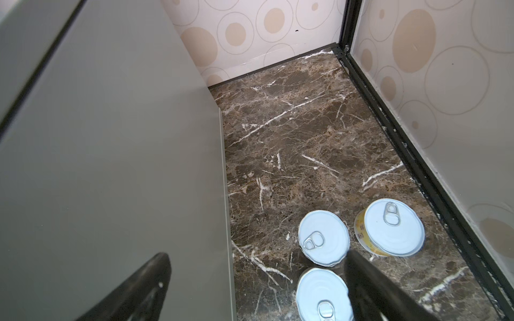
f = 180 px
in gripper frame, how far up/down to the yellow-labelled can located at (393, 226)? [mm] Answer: Go 114 millimetres down.
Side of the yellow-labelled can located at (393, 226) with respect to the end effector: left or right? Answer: Right.
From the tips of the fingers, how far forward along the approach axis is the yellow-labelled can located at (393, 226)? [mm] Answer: Around 131 millimetres forward.
